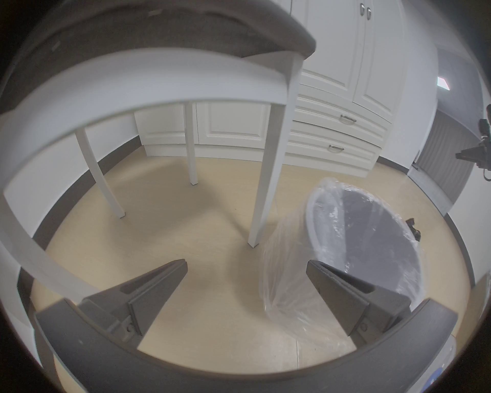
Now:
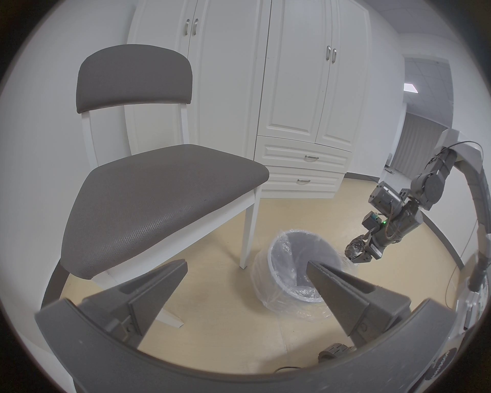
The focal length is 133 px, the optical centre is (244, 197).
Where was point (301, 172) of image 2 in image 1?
[334, 136]
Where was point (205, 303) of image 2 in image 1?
[189, 291]
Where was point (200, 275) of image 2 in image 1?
[189, 249]
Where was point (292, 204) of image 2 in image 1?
[320, 175]
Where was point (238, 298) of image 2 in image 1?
[240, 291]
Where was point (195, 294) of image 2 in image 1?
hidden
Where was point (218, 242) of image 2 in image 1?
[223, 208]
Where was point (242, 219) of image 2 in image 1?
[257, 184]
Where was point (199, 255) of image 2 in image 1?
[194, 222]
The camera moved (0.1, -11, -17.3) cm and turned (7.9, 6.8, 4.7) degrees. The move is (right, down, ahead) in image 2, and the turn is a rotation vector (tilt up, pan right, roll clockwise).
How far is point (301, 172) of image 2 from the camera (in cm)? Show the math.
Same point in image 1: (334, 136)
Lens distortion: too large to triangulate
Depth ≈ 88.9 cm
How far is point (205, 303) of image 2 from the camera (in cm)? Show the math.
Same point in image 1: (189, 291)
Lens distortion: too large to triangulate
Depth ≈ 38.6 cm
